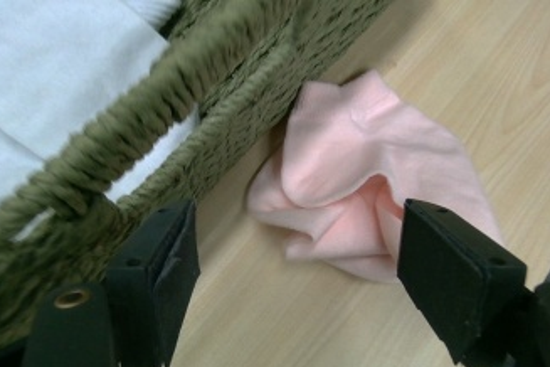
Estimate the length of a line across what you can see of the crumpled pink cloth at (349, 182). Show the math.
True size ~ 12.3 cm
Edges: (254, 217), (460, 143)
Apparent size = sqrt((460 - 254)**2 + (217 - 143)**2) = 219 px
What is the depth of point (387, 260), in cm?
19.8
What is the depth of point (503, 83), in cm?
23.4
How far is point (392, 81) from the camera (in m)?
0.22
